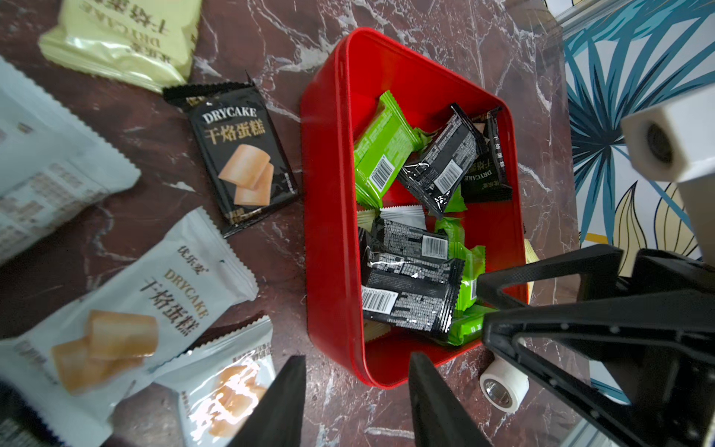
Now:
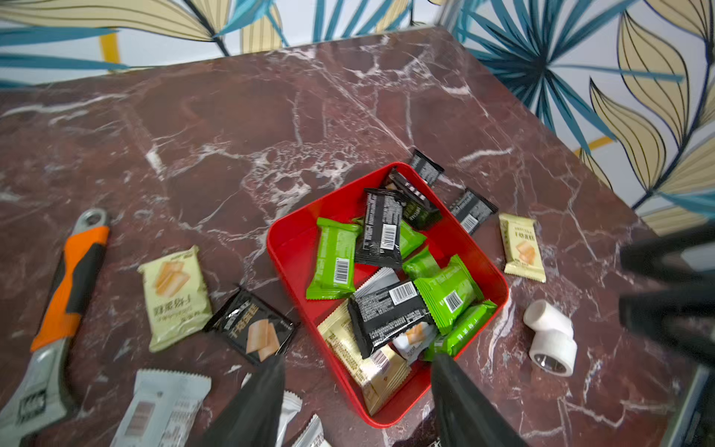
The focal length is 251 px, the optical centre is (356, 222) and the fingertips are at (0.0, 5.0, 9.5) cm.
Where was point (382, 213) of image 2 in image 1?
[456, 146]
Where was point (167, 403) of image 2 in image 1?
[36, 153]
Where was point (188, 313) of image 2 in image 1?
[150, 45]
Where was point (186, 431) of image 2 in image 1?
[51, 221]
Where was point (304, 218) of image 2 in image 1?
[372, 75]
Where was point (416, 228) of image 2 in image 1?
[463, 191]
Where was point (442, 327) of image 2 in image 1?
[457, 309]
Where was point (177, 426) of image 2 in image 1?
[37, 202]
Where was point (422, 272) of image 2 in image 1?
[454, 239]
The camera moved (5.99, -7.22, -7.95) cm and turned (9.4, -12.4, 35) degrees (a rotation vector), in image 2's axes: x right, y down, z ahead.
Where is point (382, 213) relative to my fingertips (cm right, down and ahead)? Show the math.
Same point in image 1: (456, 146)
Lens distortion: small
Without the rotation = (456, 146) rotated by (-9.4, 12.4, -35) degrees = (460, 121)
Shift in y = 121 - 213 = -92 px
Pixels from centre = 121 - 222 = -101 px
Depth = (focal length * move down - pixels from centre * move ahead) / shift = (251 * (-7.22) - (-101) * (-7.95)) / (-92) = (-1812.22 - 802.95) / (-92) = -2615.17 / (-92) = 28.4 cm
Right of the camera = (x - centre x) * depth / focal length = (382 - 356) * 28.4 / 251 = 2.9 cm
Down from the camera = (y - centre y) * depth / focal length = (213 - 222) * 28.4 / 251 = -1.0 cm
Offset = (right, down, depth) - fingertips = (2.9, -1.0, 28.4) - (0.0, 5.0, 9.5) = (2.9, -6.0, 18.9) cm
Is that point where the fingertips would close? no
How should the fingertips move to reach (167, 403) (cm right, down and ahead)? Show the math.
Same point in image 1: (36, 153)
Lens distortion: small, but non-square pixels can throw off triangulation
Depth by eye ~ 19.5 cm
Right of the camera ~ -14.7 cm
Down from the camera ~ 13.2 cm
Offset = (right, down, depth) - fingertips = (-14.7, 13.2, 19.5) - (0.0, 5.0, 9.5) = (-14.7, 8.2, 10.0) cm
Is that point where the fingertips would close? no
